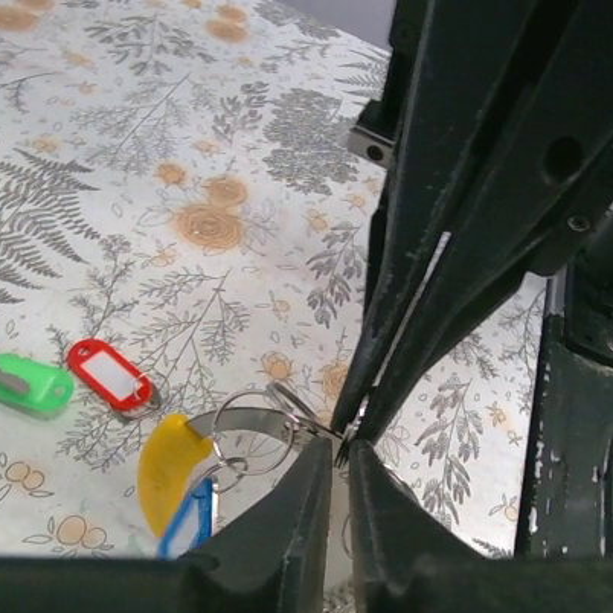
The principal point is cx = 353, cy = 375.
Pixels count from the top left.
Input: If the gripper's fingertips are the origin and the axes are the camera's (x right, y down, z forward), what are the red-tagged key's coordinates in inches?
Output: (-4.9, -1.0, 5.7)
